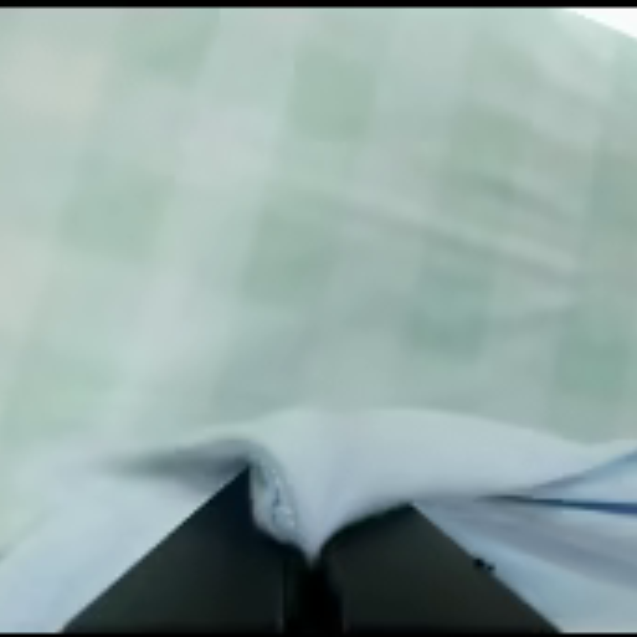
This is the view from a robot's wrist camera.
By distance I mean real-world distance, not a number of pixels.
est. distance the spot at x=456, y=180 to the spot at x=635, y=430 ... 15.0cm
the spot at x=83, y=150 distance from lens ... 37.9cm
the spot at x=68, y=422 depth estimate ... 36.2cm
distance from camera to the spot at x=456, y=180 ... 42.5cm
the spot at x=448, y=400 depth value ... 41.0cm
the spot at x=635, y=430 camera range ... 43.4cm
estimated depth of the spot at x=404, y=243 ... 41.3cm
